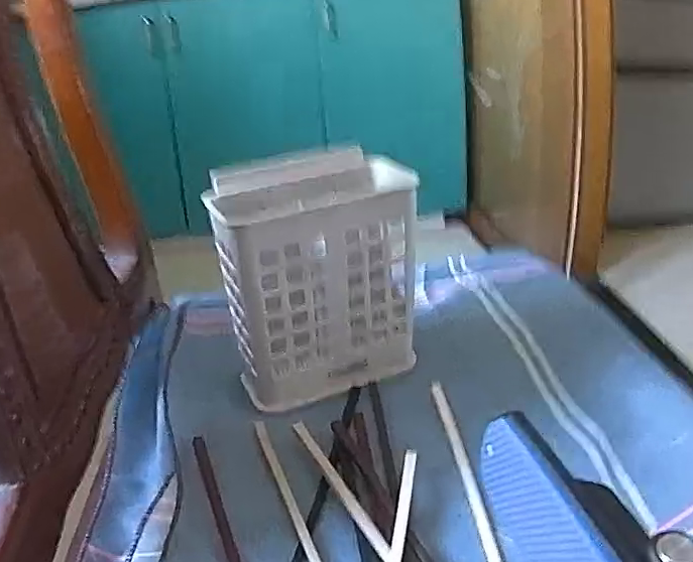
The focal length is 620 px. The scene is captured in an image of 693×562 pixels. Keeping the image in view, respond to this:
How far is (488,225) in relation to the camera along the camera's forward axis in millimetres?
1806

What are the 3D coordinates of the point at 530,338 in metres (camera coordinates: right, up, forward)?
(0.151, -0.048, 0.492)

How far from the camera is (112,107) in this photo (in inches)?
63.57

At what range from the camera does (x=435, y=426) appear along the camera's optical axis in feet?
1.355

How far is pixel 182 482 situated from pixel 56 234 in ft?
0.575

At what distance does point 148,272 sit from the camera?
0.503m

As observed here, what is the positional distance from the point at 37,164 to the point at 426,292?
0.363 m

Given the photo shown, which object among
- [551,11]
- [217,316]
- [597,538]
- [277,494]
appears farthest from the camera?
[551,11]

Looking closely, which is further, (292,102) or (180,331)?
(292,102)

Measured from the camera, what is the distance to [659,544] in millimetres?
74

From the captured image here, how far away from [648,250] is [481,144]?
0.625 meters

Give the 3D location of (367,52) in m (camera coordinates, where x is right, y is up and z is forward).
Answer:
(0.075, 0.641, 1.681)

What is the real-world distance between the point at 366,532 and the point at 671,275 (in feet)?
5.241

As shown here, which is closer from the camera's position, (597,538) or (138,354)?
(597,538)

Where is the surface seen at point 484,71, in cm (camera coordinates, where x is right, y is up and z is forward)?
(41.1, 58.6, 167.6)

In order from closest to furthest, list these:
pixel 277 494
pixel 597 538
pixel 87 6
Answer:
pixel 597 538 → pixel 277 494 → pixel 87 6

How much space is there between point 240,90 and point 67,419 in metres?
1.500

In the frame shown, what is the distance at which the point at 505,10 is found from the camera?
145.2 centimetres

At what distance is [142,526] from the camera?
325 millimetres

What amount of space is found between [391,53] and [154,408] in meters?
1.494

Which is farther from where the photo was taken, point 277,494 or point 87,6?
point 87,6

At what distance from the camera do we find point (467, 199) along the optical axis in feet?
6.357

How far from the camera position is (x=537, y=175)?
143.9cm
